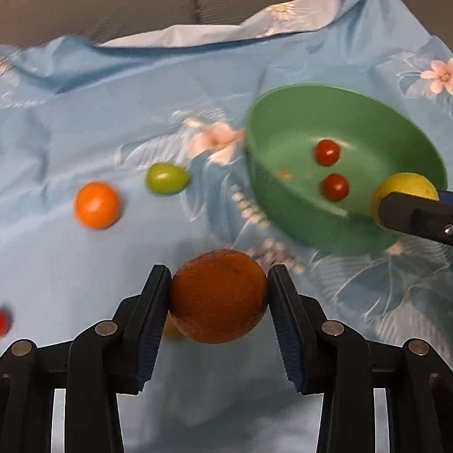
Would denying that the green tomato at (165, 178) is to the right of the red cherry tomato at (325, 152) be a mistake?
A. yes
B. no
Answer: B. no
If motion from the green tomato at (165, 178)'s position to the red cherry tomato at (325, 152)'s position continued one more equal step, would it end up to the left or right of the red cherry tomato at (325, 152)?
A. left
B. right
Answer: B. right
